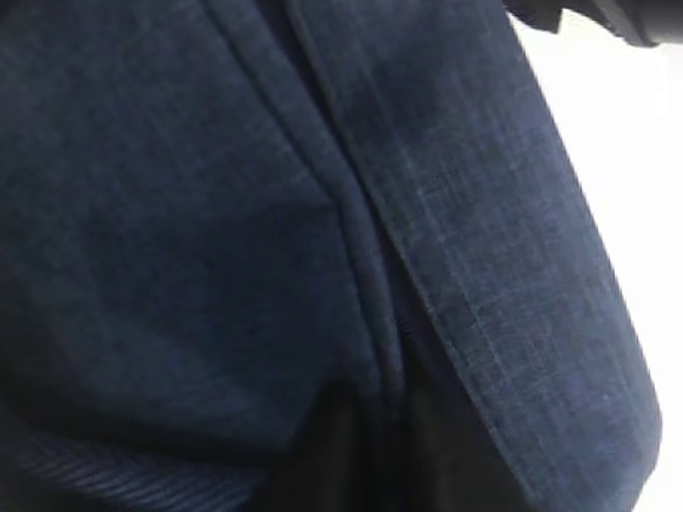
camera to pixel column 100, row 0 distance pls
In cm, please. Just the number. 10.7
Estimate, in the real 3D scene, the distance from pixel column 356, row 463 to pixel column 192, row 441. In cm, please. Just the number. 4.3
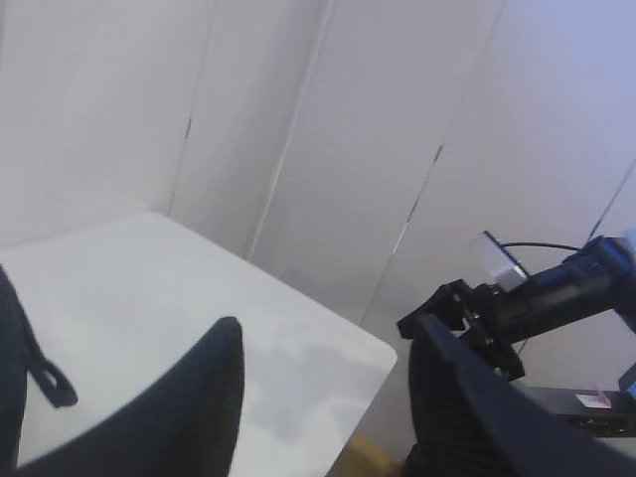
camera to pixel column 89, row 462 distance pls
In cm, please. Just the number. 6.3
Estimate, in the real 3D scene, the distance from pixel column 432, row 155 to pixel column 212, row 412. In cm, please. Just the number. 105.3
